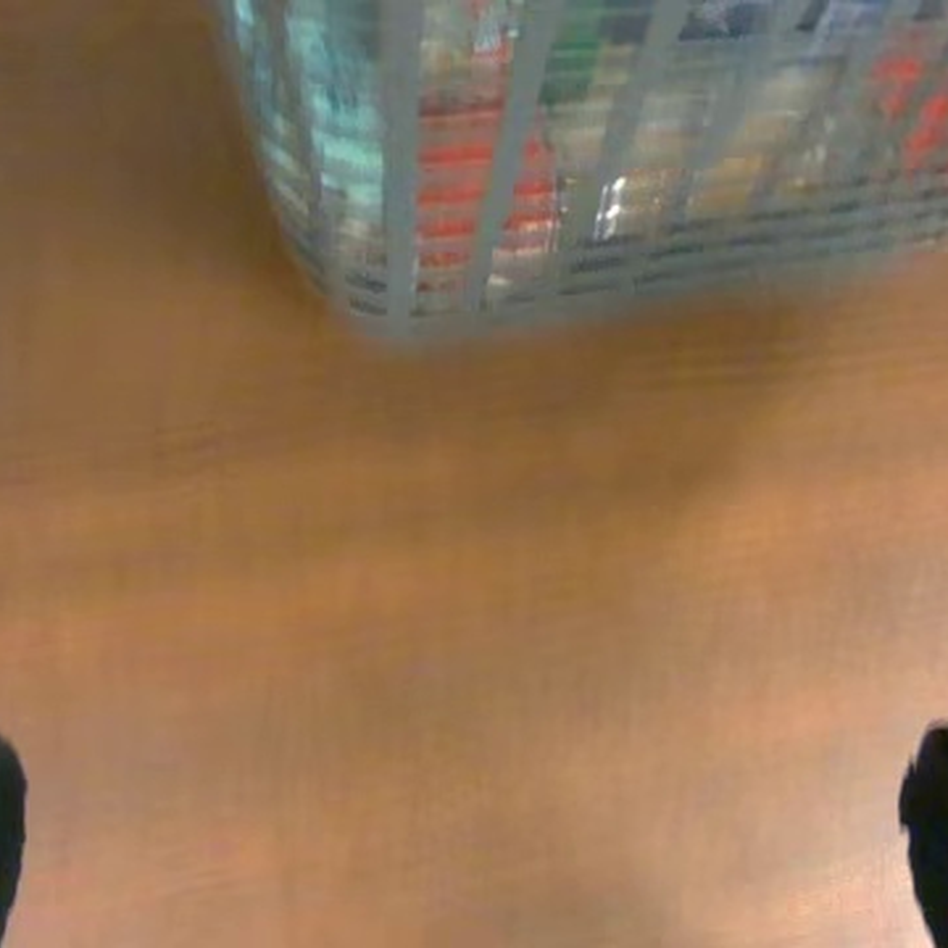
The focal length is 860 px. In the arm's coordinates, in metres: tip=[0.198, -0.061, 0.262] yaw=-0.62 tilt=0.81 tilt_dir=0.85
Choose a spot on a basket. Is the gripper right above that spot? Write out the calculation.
Basket: pixel (549, 159)
Spot straight below the gripper: (413, 784)
Gap right in the image ≈ 0.033 m
Gap up in the image ≈ 0.195 m
Image right, in the arm's axes = (cos(yaw), sin(yaw)) = (cos(-0.62), sin(-0.62)) = (0.814, -0.581)
Image up, in the arm's axes = (-sin(yaw), cos(yaw)) = (0.581, 0.814)
Move = gap right × image right + gap up × image up = 0.033 × (0.814, -0.581) + 0.195 × (0.581, 0.814) = (0.140, 0.140) m
Goal = tip + move = (0.198, -0.061) + (0.140, 0.140) = (0.338, 0.079) m
Length of the move = √(0.140² + 0.140²) = 0.198 m
Lined up (within 0.02 m)? 0.198 ≥ 0.02, so no
